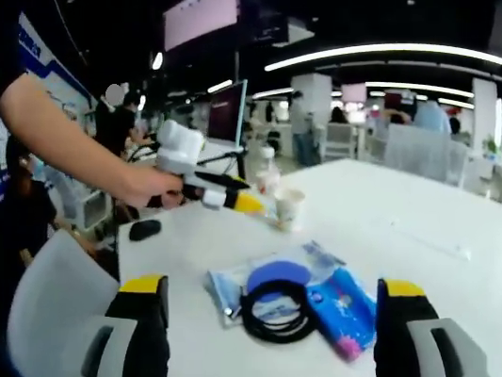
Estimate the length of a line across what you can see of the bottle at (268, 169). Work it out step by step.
True size ≈ 11.4 cm
Endpoints: (265, 194), (272, 148)
Size in the image = √((272 − 265)² + (194 − 148)²) = 47 px
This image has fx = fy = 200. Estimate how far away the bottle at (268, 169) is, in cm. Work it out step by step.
Distance from the camera = focal length × true size / size in the image = 200 × 11.4 / 47 = 48.5 cm
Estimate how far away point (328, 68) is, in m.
4.908
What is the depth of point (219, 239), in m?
0.438
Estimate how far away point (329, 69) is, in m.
4.999
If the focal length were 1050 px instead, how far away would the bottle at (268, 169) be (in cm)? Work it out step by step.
Distance from the camera = focal length × true size / size in the image = 1050 × 11.4 / 47 = 254.7 cm
